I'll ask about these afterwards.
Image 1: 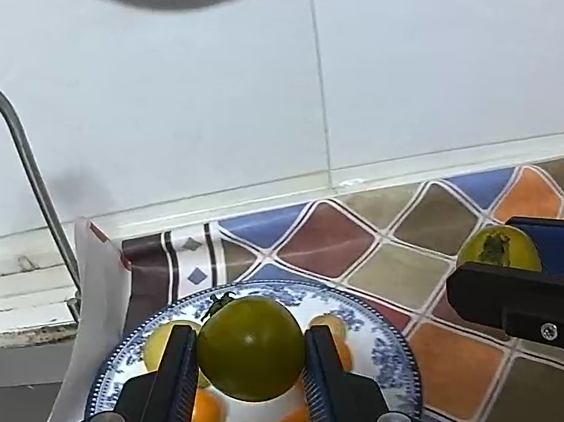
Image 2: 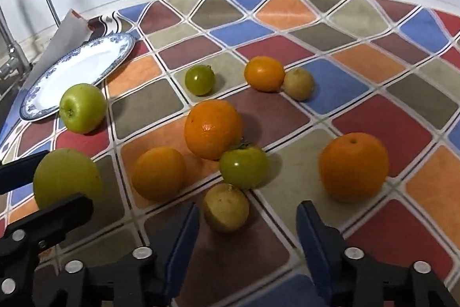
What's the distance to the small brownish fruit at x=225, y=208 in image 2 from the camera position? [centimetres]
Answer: 12cm
